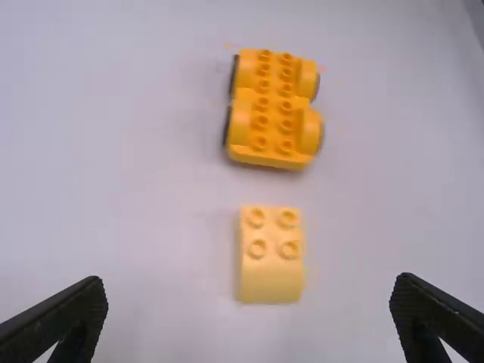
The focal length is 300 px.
The lateral correction needed for the pale yellow studded block is to the right.
The forward offset of the pale yellow studded block from the gripper's fingertips along the gripper's pointing direction is 43 mm.
